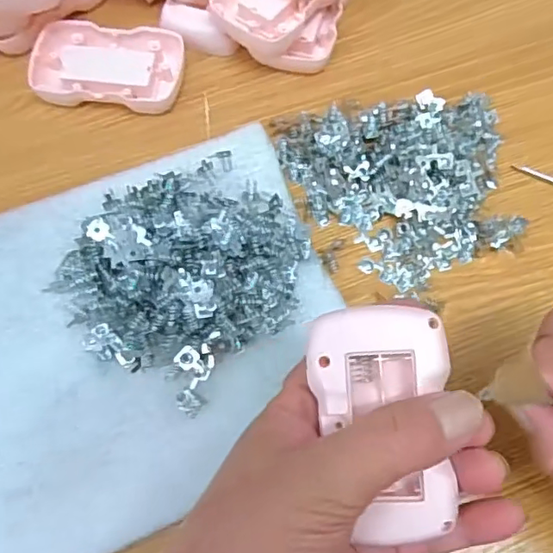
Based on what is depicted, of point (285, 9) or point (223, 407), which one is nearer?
point (223, 407)

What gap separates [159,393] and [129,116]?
17.9cm

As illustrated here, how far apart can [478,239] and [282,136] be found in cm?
13.0

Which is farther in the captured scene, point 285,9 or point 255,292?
point 285,9

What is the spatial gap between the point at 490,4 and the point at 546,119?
0.311 ft

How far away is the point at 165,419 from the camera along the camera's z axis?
272 mm

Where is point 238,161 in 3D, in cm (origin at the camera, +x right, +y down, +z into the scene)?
(-2.2, -6.5, 32.7)

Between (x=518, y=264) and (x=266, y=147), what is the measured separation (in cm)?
15.8

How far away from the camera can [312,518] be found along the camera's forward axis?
168mm

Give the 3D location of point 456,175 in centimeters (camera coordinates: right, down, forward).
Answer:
(10.0, -5.6, 31.0)

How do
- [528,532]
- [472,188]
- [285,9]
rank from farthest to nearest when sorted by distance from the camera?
1. [285,9]
2. [472,188]
3. [528,532]

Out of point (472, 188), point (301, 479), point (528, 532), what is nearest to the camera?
point (301, 479)

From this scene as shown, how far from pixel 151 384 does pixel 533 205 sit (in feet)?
0.78

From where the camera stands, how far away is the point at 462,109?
0.34m

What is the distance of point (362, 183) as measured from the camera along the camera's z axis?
322mm

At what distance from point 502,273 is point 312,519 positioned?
19.7 cm

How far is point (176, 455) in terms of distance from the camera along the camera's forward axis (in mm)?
264

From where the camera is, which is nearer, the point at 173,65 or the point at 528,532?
the point at 528,532

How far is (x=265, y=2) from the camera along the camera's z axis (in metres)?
0.34

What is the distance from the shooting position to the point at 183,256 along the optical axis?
0.925 feet

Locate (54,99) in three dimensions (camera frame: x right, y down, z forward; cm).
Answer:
(-13.3, -10.6, 35.4)

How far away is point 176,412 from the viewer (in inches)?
10.76

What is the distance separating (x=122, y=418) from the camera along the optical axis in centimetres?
27.6
